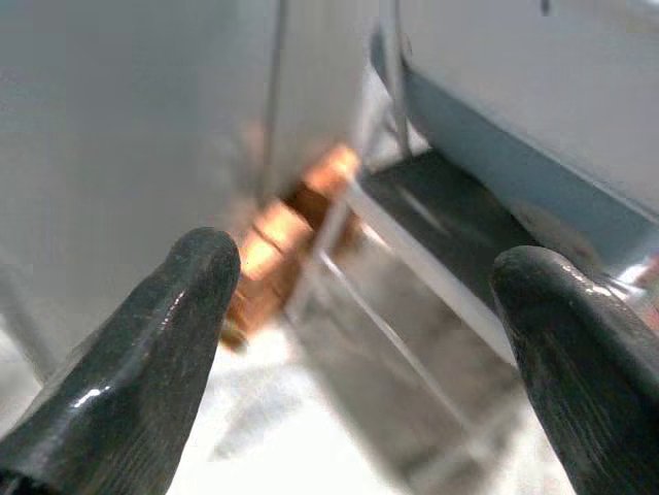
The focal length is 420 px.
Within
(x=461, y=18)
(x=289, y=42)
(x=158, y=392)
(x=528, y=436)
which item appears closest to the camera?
(x=158, y=392)

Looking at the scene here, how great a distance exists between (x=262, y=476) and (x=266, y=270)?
0.368m

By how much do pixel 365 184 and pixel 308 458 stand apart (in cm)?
51.5

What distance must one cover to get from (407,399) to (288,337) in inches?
11.22

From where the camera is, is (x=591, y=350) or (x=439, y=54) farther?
(x=439, y=54)

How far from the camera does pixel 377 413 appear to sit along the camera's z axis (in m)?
0.847

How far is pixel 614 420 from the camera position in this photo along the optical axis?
0.204 feet

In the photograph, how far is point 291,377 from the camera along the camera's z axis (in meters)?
0.862

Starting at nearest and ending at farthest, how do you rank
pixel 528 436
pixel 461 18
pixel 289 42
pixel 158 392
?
pixel 158 392, pixel 461 18, pixel 289 42, pixel 528 436

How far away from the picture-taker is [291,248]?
844mm

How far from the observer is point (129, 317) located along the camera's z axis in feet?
0.208

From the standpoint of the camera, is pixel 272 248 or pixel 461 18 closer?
pixel 461 18

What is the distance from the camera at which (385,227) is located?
0.627 m

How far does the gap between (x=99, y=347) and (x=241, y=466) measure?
0.793 m

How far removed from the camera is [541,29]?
0.348 metres

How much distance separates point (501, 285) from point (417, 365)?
2.222 ft

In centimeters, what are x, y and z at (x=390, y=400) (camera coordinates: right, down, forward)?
(13.1, 33.1, 86.8)

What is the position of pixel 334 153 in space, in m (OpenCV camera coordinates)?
(0.014, -0.226, 1.051)

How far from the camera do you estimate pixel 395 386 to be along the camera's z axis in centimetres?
88.9

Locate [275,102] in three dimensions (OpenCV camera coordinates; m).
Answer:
(-0.086, -0.227, 0.673)

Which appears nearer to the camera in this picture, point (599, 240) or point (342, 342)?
point (599, 240)

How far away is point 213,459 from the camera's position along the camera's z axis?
0.739 metres

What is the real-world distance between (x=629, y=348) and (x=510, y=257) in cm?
3.5
